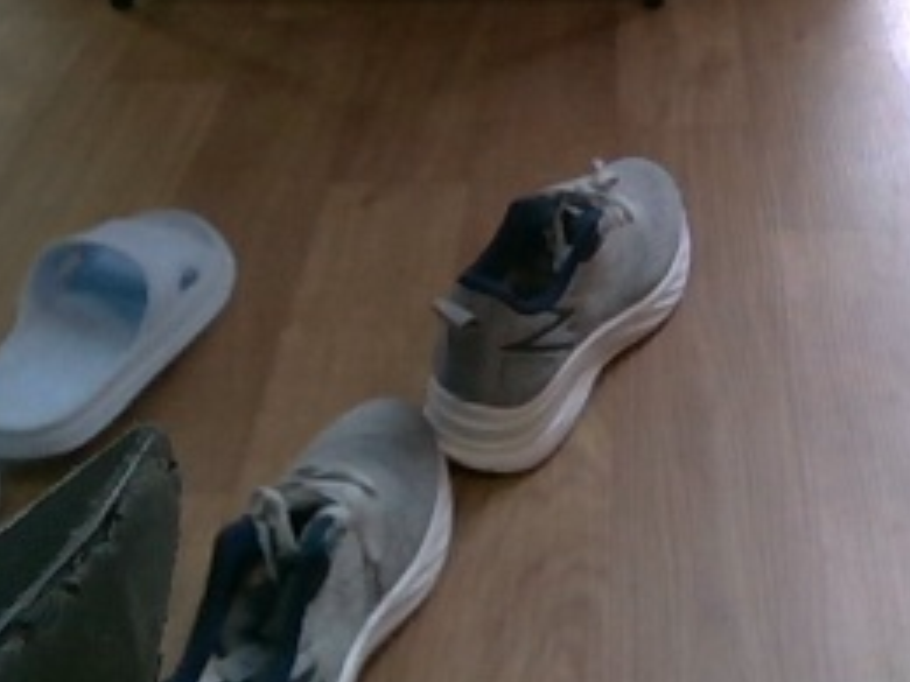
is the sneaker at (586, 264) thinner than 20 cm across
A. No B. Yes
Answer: B
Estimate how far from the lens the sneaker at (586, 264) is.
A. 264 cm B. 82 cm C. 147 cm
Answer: B
